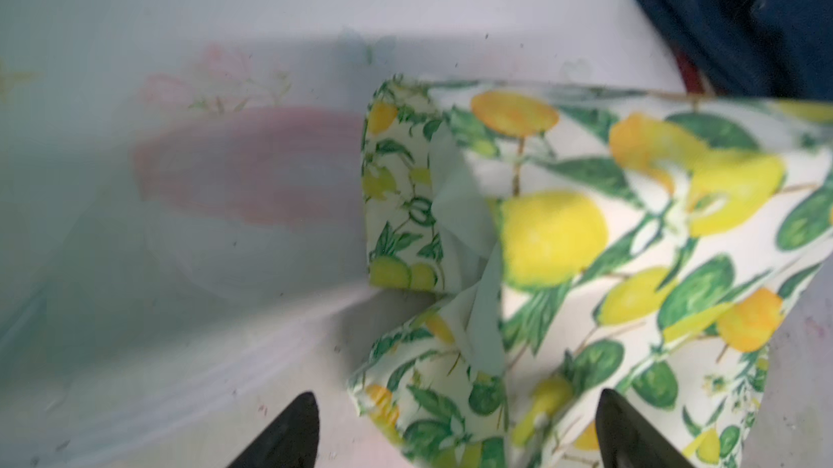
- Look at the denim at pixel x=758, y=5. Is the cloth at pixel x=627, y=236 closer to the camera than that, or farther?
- closer
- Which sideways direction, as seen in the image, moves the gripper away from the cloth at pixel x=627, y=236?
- left
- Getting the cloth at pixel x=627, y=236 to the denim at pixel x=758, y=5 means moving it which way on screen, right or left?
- right
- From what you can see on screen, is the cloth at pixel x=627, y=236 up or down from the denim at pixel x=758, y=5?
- down
